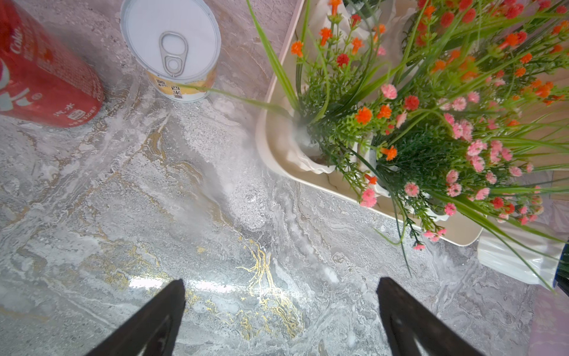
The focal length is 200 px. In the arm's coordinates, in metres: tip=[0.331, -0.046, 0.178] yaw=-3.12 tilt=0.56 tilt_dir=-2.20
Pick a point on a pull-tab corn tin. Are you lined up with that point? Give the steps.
Pull-tab corn tin: at (172, 49)
Spot straight below the gripper: (235, 214)
Error right in the image: about -0.058 m
Error up in the image: about 0.147 m
Image right, in the arm's axes = (cos(yaw), sin(yaw)) = (cos(-3.12), sin(-3.12)) = (-1.000, -0.022)
Image up, in the arm's axes = (-sin(yaw), cos(yaw)) = (0.022, -1.000)
Move = error right * image right + error up * image up = -0.058 * (-1.000, -0.022) + 0.147 * (0.022, -1.000) = (0.061, -0.146) m
Goal = tip + move = (0.331, -0.046) + (0.061, -0.146) = (0.392, -0.192) m
Distance to move = sqrt(0.061^2 + (-0.146)^2) = 0.158 m
Lined up (within 0.02 m)? 0.158 >= 0.02, so no
